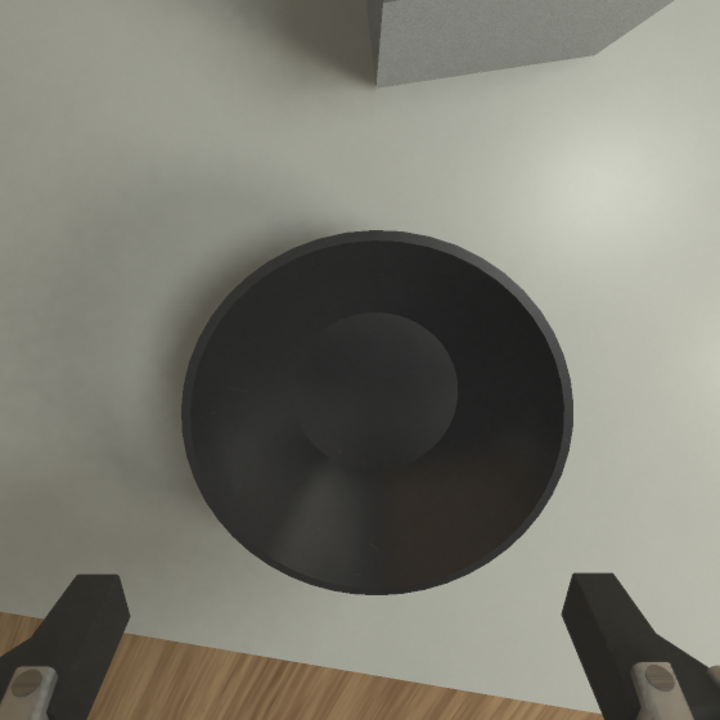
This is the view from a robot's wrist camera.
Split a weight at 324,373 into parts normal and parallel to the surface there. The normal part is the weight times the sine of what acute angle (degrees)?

90 deg

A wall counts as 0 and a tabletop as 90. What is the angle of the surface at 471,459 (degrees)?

40 deg

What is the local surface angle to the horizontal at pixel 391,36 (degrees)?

90 deg

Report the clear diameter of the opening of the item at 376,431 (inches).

4.6 in

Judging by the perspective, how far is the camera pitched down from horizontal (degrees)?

74 deg

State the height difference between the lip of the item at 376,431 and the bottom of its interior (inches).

1.4 in

